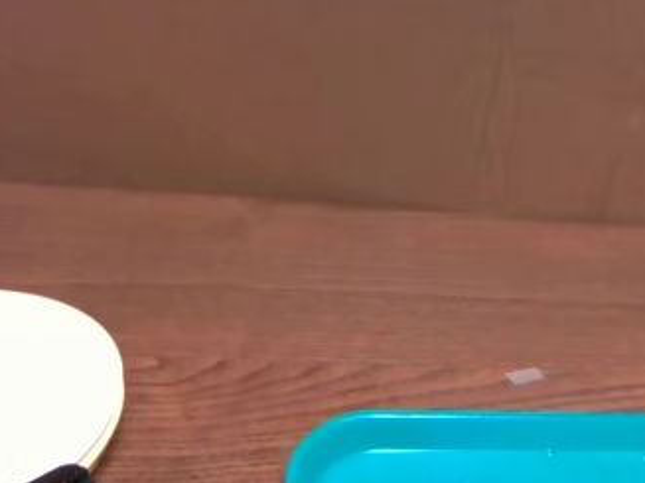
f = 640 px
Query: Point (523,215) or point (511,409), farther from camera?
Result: point (523,215)
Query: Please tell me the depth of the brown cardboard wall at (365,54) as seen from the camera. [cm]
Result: 56.4 centimetres
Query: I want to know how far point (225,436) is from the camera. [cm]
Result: 34.4 centimetres
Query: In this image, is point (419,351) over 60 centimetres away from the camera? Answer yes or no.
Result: no
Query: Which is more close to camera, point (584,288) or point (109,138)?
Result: point (584,288)
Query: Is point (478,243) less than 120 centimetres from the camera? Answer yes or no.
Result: yes
